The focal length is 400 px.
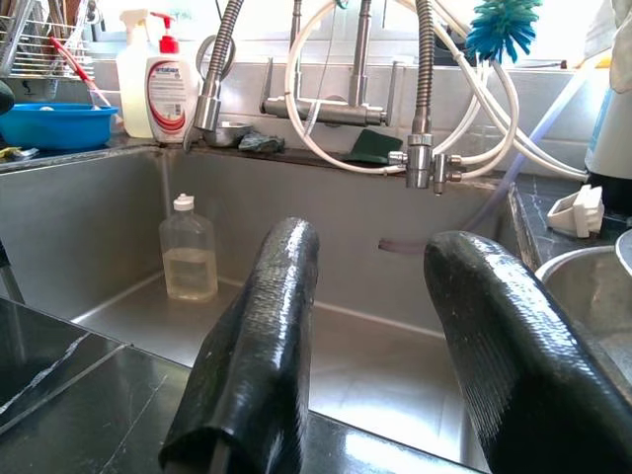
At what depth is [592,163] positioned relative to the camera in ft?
1.229

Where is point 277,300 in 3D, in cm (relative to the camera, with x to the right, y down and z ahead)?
(-0.6, 1.1, 6.5)

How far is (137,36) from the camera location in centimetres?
63.0

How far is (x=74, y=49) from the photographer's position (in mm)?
662

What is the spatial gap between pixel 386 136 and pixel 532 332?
1.661ft

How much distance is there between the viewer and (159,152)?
2.044 feet

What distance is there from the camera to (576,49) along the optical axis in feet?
1.546

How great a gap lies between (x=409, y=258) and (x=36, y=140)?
0.509m

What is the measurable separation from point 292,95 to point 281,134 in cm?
7.6

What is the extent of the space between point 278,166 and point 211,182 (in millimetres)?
121

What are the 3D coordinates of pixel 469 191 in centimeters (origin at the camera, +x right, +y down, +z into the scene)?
(17.8, -4.7, 46.7)

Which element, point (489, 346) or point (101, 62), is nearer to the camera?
point (489, 346)

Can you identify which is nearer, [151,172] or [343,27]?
[343,27]

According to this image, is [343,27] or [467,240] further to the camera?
[343,27]

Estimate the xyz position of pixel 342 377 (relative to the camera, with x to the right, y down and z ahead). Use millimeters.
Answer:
(28, 171, 463)

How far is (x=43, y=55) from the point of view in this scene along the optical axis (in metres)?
0.621

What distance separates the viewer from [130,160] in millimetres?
583

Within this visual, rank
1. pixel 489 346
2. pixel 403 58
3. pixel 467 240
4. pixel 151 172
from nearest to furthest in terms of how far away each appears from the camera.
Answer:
pixel 489 346 < pixel 467 240 < pixel 403 58 < pixel 151 172

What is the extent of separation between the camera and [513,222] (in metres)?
0.338

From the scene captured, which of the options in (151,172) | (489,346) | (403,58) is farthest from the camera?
(151,172)

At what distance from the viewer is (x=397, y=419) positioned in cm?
40.8

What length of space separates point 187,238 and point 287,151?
0.193 meters
